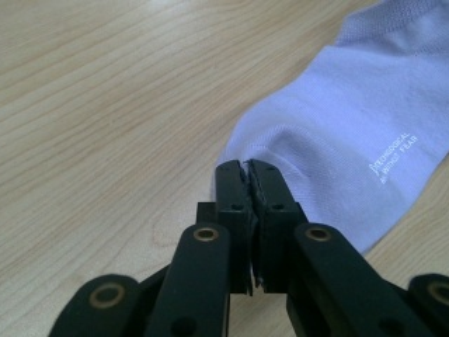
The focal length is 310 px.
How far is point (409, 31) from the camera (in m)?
0.17
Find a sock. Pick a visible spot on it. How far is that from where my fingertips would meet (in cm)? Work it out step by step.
Where the fingertips would meet: pixel (239, 188), depth ≈ 11.4 cm
Sock: pixel (357, 129), depth ≈ 16.4 cm
Forward = object depth − fingertip depth = 16.4 − 11.4 = 5.0 cm
Right of the fingertips ≈ 6.8 cm
Down from the fingertips ≈ -2.8 cm
Distance = √(forward² + right² + down²) = √(5.0² + 6.8² + (-2.8)²) = 8.9 cm
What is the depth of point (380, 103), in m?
0.17
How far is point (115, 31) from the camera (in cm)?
19.2
